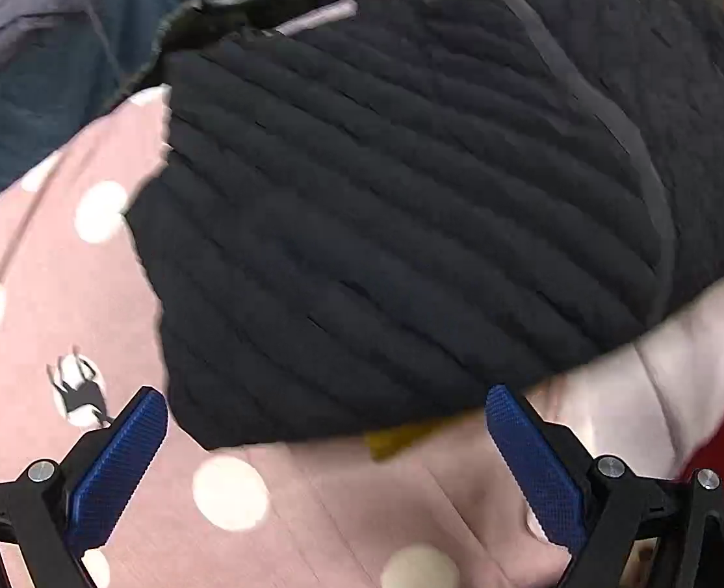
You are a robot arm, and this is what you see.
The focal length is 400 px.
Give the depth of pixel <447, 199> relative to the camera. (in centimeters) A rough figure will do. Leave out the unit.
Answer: 18
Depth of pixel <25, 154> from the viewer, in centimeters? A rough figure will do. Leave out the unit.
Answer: 75
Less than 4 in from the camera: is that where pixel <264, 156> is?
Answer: Nope.
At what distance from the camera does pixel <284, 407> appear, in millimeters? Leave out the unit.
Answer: 175
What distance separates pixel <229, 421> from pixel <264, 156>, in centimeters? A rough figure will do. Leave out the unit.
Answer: 14
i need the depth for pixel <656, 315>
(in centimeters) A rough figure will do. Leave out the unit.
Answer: 18
